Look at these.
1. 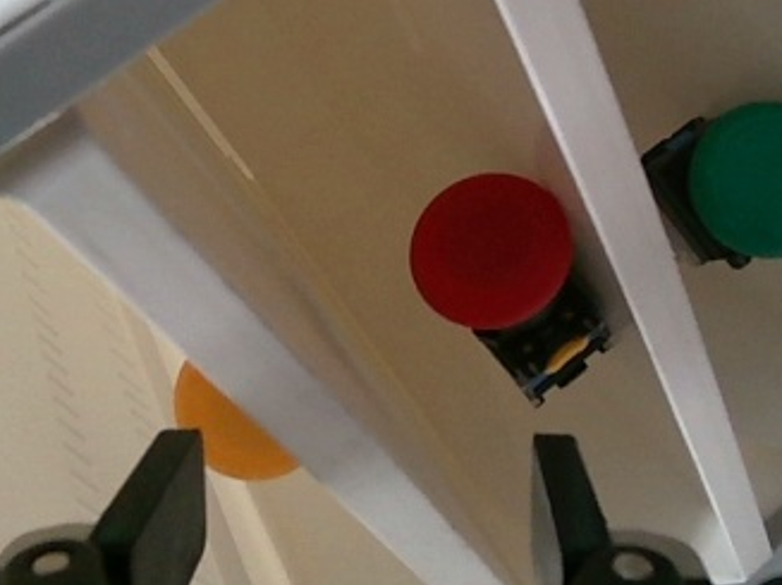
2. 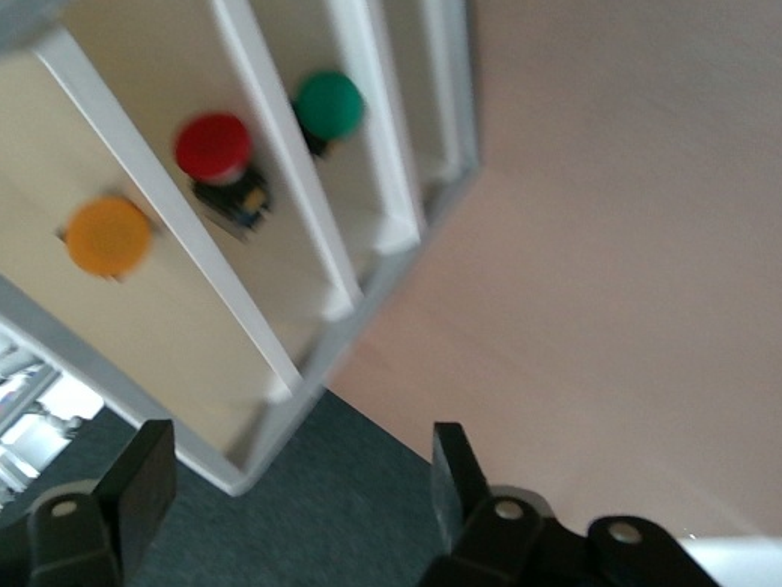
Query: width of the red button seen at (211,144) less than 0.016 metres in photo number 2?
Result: No.
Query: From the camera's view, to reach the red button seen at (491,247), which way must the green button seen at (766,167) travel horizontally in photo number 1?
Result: left
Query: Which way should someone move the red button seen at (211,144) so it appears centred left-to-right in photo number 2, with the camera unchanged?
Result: right
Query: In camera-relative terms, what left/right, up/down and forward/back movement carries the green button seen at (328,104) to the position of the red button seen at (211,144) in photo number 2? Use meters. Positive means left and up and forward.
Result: [0.058, -0.028, -0.032]
